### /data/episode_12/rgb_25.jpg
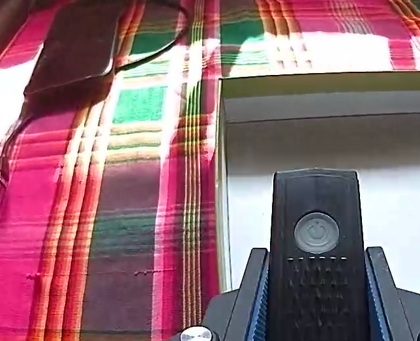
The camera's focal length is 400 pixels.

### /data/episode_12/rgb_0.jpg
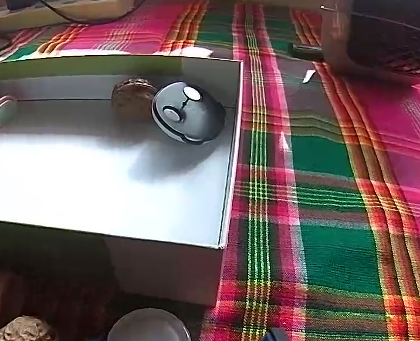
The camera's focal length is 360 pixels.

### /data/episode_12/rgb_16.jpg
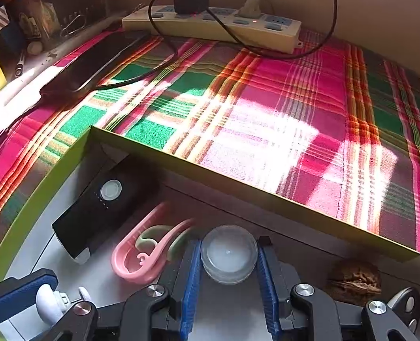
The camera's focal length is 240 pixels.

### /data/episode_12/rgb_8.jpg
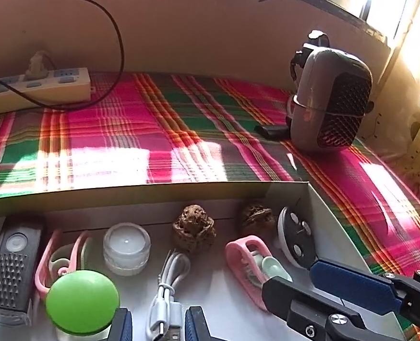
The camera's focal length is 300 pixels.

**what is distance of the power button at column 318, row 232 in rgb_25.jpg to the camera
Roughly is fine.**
I'd estimate 11 centimetres.

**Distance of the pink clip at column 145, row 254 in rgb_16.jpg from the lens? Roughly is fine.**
Looks like 11 centimetres.

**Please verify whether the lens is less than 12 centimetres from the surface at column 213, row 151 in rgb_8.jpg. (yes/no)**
No.

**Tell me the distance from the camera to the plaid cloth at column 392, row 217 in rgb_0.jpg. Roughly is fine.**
Looks like 17 centimetres.

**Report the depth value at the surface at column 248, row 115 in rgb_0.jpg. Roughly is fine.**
Roughly 24 centimetres.

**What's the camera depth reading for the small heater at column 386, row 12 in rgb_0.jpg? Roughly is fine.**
26 centimetres or so.

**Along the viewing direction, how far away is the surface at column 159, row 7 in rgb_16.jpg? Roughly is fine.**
About 32 centimetres from the camera.

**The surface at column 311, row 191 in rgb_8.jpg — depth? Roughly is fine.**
Maybe 22 centimetres.

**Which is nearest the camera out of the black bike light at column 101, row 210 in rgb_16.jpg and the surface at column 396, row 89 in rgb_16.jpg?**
The nearer one is the black bike light at column 101, row 210 in rgb_16.jpg.

